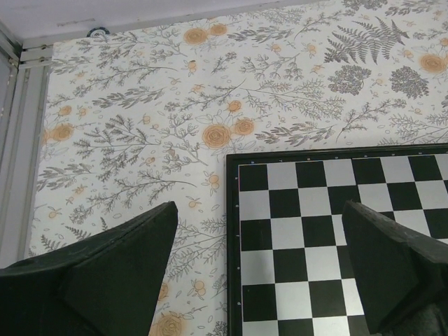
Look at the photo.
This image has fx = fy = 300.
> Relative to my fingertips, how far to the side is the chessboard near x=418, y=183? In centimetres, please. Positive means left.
-19
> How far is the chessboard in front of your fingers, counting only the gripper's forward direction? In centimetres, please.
14
